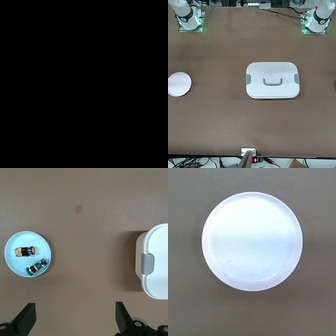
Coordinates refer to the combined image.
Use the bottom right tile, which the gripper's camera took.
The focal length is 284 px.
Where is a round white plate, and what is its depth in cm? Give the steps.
Location: (252, 241)
Edges: (201, 241), (302, 241)
Span in the image = 302 - 201 = 101 px
Real span ≈ 18.4 cm
Depth = focal length · real span / span in the image = 284 · 18.4 / 101 = 51.7 cm
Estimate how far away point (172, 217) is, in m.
0.519
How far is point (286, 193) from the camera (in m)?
0.514
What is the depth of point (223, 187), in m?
0.508
